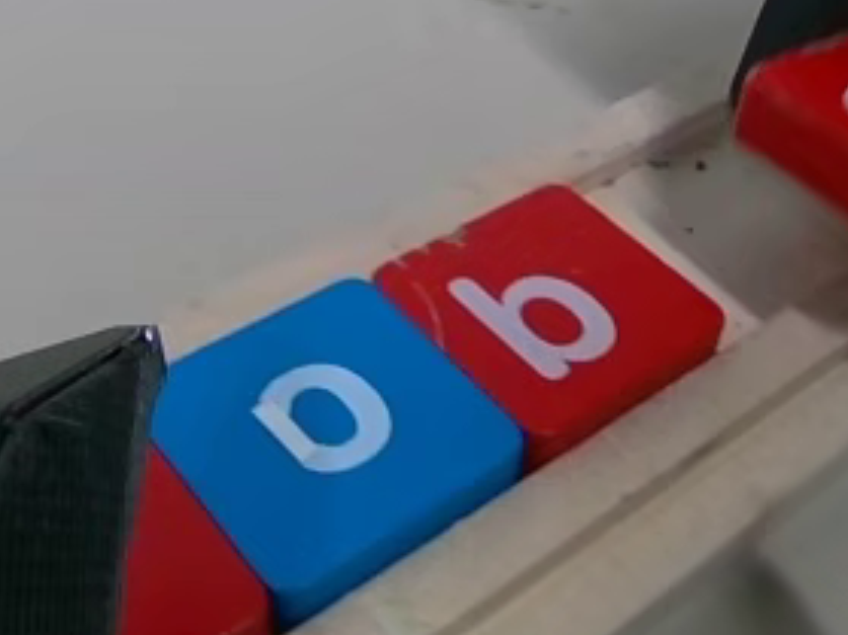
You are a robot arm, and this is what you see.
> Jaw opening for the blue block seen at x=329, y=435?
1.2 inches
